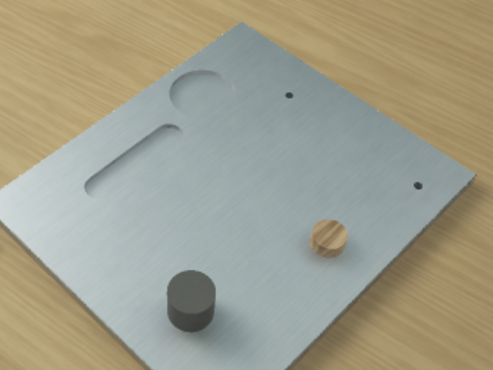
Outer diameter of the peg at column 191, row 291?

Approximately 22 millimeters.

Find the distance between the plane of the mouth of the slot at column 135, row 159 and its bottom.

Approximately 3 millimeters.

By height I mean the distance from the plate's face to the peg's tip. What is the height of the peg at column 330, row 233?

Approximately 8 millimeters.

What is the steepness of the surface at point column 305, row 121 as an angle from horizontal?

Approximately 0 degrees.

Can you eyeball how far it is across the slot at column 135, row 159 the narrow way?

Approximately 16 millimeters.

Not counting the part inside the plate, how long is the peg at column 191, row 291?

Approximately 18 millimeters.

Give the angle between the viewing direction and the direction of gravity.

Approximately 37 degrees.

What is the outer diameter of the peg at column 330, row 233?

Approximately 17 millimeters.

